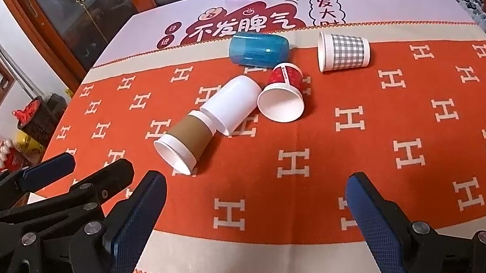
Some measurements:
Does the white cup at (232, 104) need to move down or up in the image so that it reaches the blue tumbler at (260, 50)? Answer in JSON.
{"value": "up"}
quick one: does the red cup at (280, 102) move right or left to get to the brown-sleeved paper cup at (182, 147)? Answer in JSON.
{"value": "left"}
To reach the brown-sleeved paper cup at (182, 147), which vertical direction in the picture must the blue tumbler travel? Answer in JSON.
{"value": "down"}
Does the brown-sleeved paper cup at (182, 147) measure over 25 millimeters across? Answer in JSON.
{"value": true}
